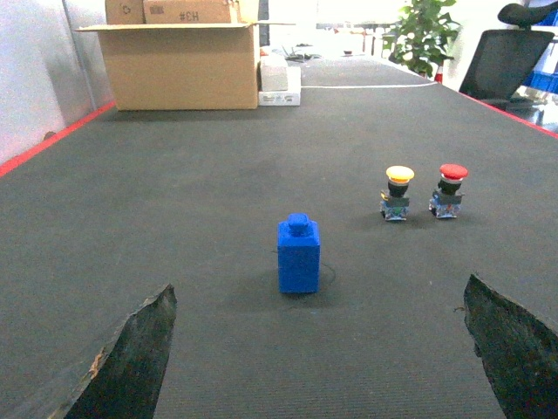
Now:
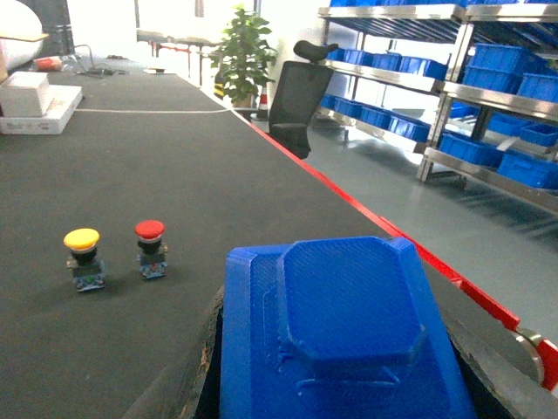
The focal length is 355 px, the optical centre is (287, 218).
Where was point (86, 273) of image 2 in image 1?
[398, 204]
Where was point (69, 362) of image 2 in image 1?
[409, 269]
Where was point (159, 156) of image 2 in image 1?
[391, 123]
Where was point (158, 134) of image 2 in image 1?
[380, 105]
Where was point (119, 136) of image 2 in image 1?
[346, 106]
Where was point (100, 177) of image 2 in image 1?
[350, 138]
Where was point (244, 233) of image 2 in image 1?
[513, 191]
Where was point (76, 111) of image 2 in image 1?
[302, 87]
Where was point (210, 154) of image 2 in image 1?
[439, 122]
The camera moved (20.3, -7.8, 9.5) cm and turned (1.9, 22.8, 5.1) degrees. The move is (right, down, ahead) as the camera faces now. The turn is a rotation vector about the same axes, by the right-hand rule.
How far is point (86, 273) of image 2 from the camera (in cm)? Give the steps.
Same point in image 1: (398, 204)
Lens distortion: small
Without the rotation = (398, 204) rotated by (-1.9, -22.8, -5.1) degrees = (252, 213)
Shift in x = 252 - 86 = 166 px
Pixels from centre = 252 - 287 = -35 px
Depth = (focal length × move right - pixels from centre × move ahead) / shift = (355 × 20.3 - (-35) × 9.5) / 166 = (7206.5 - (-332.5)) / 166 = 7539 / 166 = 45.4 cm
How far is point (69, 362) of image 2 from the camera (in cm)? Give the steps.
Same point in image 1: (409, 269)
Lens distortion: small
Without the rotation = (409, 269) rotated by (-1.9, -22.8, -5.1) degrees = (268, 274)
Shift in x = 268 - 69 = 199 px
Pixels from centre = 268 - 287 = -19 px
Depth = (focal length × move right - pixels from centre × move ahead) / shift = (355 × 20.3 - (-19) × 9.5) / 199 = (7206.5 - (-180.5)) / 199 = 7387 / 199 = 37.1 cm
